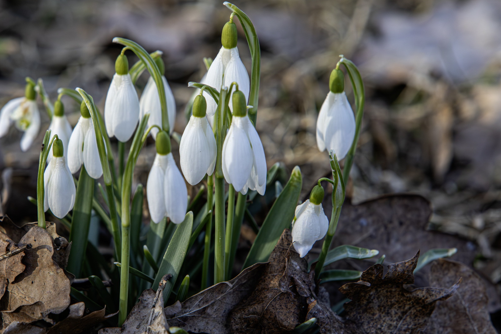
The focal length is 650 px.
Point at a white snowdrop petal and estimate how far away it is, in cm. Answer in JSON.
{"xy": [156, 188], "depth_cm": 20.9}
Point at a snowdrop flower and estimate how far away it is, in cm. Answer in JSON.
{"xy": [243, 151], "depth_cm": 20.8}
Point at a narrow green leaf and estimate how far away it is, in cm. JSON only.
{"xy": [277, 220], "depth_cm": 25.3}
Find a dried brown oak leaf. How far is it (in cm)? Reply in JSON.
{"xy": [383, 312], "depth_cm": 25.0}
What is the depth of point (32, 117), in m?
0.27
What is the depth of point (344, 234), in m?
0.29
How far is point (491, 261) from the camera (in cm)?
33.0
